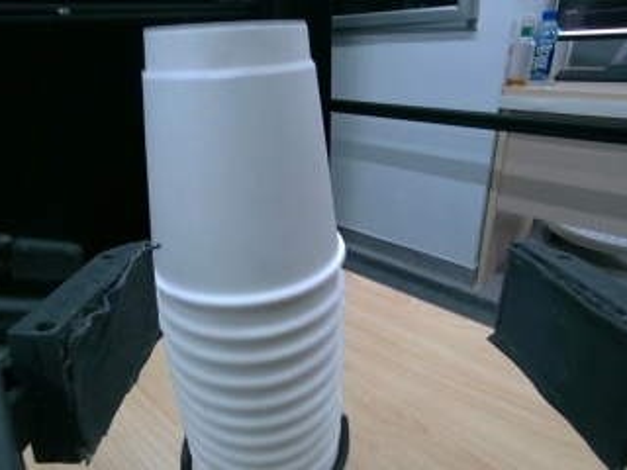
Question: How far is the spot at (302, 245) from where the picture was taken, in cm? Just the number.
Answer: 16.0

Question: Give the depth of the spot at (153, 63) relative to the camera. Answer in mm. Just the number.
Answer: 143

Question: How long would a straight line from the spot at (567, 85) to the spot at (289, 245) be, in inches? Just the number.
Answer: 60.9

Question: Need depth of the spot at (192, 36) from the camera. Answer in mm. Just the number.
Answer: 131

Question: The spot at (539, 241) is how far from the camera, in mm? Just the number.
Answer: 1899

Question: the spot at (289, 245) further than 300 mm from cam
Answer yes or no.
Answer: no

